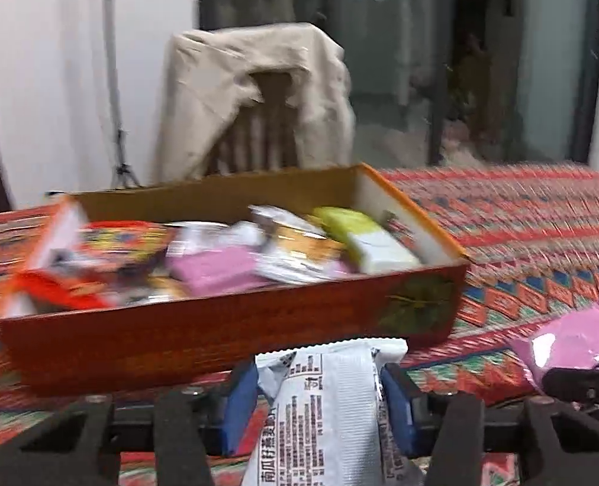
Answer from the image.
From the look of it, the white snack packet at <325, 426> is 0.12 m from the camera.
From the lens, point <125, 130> is about 1.68 m away.
Looking through the camera, the snack-filled cardboard box at <230, 337> is about 0.27 m away.
Going straight from the snack-filled cardboard box at <230, 337> to the white snack packet at <325, 426> covers 0.16 m.
